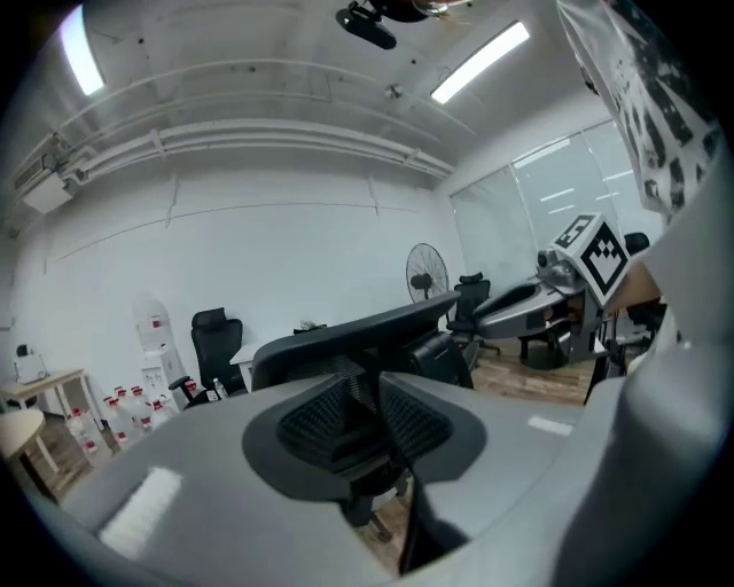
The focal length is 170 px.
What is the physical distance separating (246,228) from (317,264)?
87.0 centimetres

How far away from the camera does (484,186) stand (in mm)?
2120

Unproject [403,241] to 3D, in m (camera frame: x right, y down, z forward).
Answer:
(0.606, -0.743, 2.497)

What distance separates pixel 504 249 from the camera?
2116mm

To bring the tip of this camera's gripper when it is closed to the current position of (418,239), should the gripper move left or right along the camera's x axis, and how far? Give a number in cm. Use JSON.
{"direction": "right", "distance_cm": 88.6}

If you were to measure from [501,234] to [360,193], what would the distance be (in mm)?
2186

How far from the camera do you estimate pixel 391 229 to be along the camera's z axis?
241.8cm

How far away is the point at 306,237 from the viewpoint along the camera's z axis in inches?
73.10

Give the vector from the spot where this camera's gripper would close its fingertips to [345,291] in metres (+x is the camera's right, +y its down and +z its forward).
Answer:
(-0.208, -0.039, 1.898)

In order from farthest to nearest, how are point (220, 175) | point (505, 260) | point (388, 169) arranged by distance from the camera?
point (388, 169), point (505, 260), point (220, 175)

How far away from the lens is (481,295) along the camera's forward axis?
219.7 centimetres

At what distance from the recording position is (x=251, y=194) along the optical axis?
63.18 inches

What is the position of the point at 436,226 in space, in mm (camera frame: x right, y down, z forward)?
(1354, -1184, 2919)

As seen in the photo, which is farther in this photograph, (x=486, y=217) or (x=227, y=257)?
(x=486, y=217)

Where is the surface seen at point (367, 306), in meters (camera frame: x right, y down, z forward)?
(0.059, 0.201, 2.119)

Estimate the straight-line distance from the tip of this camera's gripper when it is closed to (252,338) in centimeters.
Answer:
183.2

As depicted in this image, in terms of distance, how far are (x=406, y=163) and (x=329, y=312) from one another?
2413 mm

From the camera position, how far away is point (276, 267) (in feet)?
5.53

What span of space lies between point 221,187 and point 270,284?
130.1 centimetres

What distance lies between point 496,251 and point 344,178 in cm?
251.6

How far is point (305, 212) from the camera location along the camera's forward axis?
187.7cm

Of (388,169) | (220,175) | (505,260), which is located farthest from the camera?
(388,169)

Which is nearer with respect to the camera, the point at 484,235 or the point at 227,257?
the point at 227,257

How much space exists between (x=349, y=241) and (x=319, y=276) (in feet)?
1.96

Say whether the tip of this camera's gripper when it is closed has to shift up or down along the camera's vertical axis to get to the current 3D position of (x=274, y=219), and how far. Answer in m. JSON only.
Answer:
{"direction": "up", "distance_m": 0.842}

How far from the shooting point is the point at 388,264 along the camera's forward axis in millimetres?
2326
